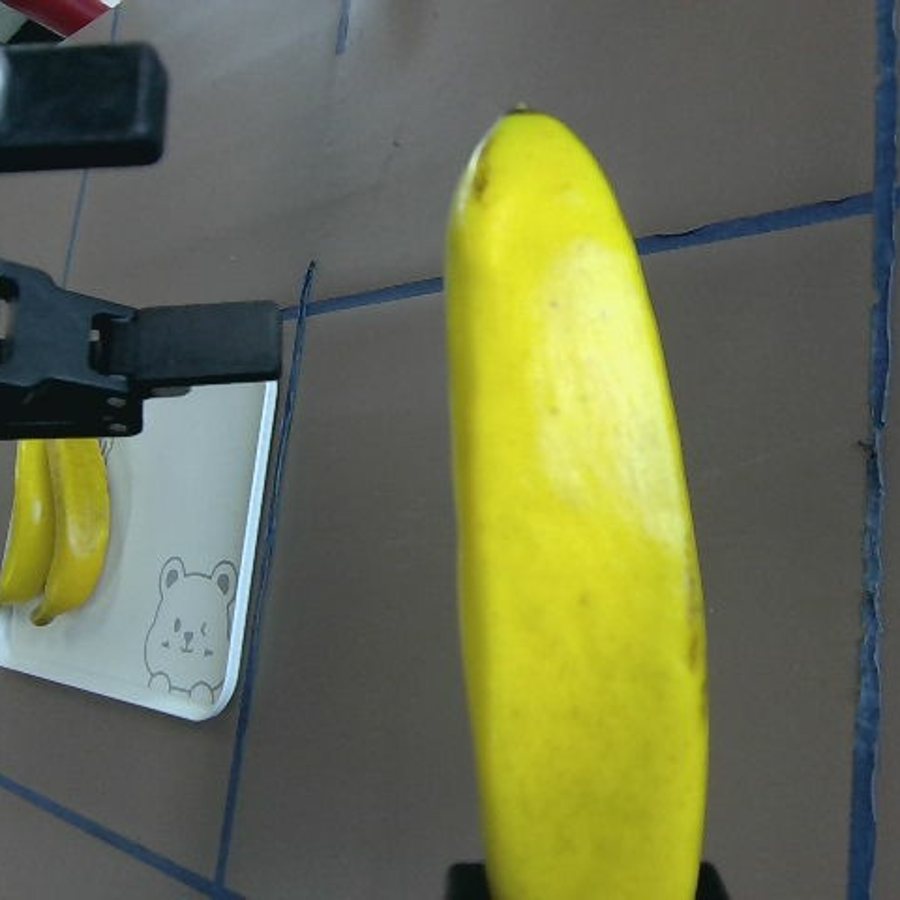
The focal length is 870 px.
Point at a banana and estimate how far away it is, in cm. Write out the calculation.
Position in the image: (582, 623)
Opposite edges: (457, 513), (689, 499)
Size in the image = sqrt((689 - 457)^2 + (513 - 499)^2) = 232 px
Physical size: about 3.2 cm
Distance from the camera = focal length * physical size / size in the image = 870 * 3.2 / 232 = 12.0 cm
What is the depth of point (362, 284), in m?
0.597
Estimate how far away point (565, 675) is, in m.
0.111
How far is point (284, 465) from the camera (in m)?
0.611
